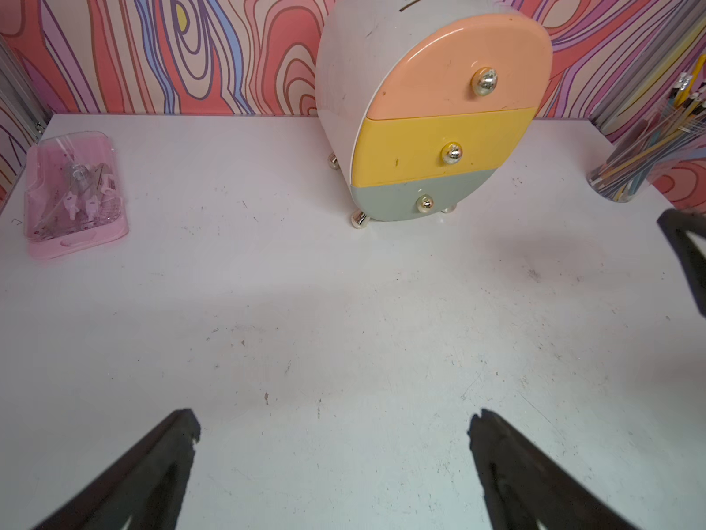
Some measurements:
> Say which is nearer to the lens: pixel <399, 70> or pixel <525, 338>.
pixel <399, 70>
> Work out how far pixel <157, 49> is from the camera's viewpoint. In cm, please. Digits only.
44.9
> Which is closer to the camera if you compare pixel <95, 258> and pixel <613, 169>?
pixel <95, 258>
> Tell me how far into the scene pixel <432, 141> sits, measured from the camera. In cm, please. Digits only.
32.0
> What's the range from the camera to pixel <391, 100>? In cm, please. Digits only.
26.5
